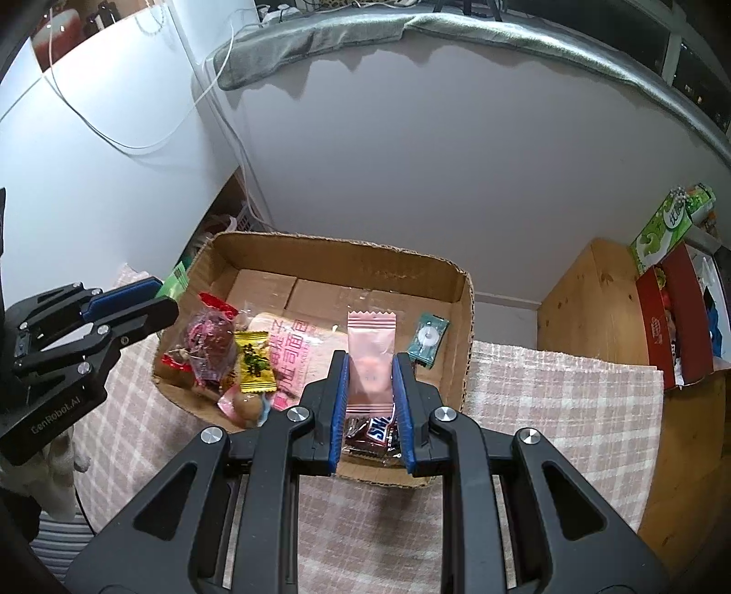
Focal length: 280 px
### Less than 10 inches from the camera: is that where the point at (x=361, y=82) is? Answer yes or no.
No

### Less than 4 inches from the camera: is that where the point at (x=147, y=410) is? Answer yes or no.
No

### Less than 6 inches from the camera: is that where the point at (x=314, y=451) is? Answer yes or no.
Yes

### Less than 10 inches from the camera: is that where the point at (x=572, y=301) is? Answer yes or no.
No

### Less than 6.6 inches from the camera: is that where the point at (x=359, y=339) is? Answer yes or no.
Yes

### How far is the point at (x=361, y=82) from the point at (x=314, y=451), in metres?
Approximately 0.55 metres

